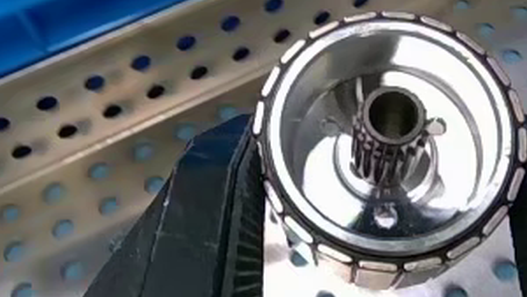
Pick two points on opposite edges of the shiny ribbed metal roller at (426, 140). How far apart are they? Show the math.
True size: about 3.3 cm
Opposite edges: (267, 175), (522, 120)
Size in the image = sqrt((522 - 267)^2 + (175 - 120)^2) = 261 px
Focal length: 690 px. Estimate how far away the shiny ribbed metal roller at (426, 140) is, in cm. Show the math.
Distance = focal length * true size / size in the image = 690 * 3.3 / 261 = 8.7 cm
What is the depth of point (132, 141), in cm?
22.0
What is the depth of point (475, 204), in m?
0.08
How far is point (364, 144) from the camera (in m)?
0.08
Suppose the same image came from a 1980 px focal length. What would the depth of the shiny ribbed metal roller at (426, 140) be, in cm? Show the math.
Distance = focal length * true size / size in the image = 1980 * 3.3 / 261 = 25.0 cm
